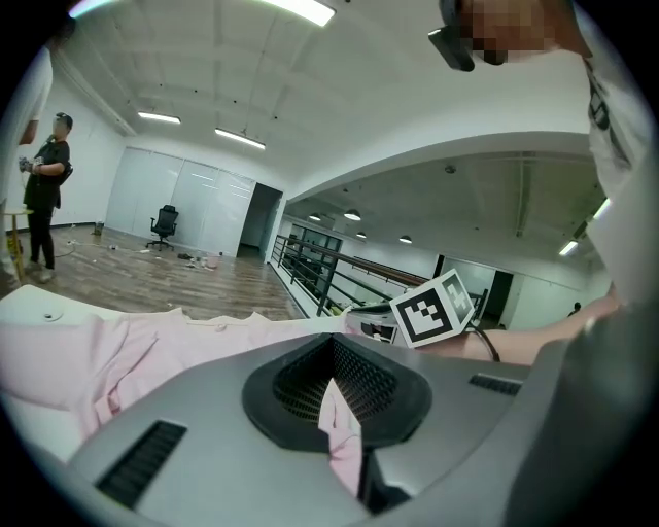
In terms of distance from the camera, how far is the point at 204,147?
3.155 m

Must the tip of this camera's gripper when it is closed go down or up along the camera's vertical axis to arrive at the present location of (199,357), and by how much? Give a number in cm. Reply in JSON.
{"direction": "down", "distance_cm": 20.8}

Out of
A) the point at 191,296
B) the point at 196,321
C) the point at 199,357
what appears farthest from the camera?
the point at 191,296

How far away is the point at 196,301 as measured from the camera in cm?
148.4

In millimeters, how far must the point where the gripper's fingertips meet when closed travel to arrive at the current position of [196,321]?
647

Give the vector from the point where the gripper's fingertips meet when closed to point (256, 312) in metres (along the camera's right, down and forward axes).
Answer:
(-0.940, 0.623, 1.701)

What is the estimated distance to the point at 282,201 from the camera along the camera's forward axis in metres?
4.673

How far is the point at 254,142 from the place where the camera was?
2.945 m

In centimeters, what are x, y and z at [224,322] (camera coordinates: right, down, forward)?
(-42.7, 25.8, 53.5)

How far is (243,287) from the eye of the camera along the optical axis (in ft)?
7.833

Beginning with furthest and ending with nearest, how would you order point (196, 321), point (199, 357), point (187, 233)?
point (187, 233) → point (196, 321) → point (199, 357)

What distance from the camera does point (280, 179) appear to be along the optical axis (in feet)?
14.842

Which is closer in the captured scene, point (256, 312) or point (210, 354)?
point (210, 354)

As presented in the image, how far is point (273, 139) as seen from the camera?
288.9 centimetres

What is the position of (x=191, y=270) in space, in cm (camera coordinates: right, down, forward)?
(-249.5, 19.7, 223.7)

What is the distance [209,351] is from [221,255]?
4531 mm

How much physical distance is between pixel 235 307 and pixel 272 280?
61.83 inches

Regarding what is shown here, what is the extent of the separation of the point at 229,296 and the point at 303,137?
10.696ft

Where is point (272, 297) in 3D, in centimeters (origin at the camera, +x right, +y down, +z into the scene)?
(-94.3, 63.2, 240.1)

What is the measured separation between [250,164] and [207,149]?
139.0 cm

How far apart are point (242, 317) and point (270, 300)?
722 millimetres

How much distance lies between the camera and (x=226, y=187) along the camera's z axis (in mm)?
3811

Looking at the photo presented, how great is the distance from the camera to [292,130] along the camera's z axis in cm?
253.7

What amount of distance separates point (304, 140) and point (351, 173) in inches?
62.41

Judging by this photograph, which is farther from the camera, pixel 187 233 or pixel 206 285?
pixel 187 233
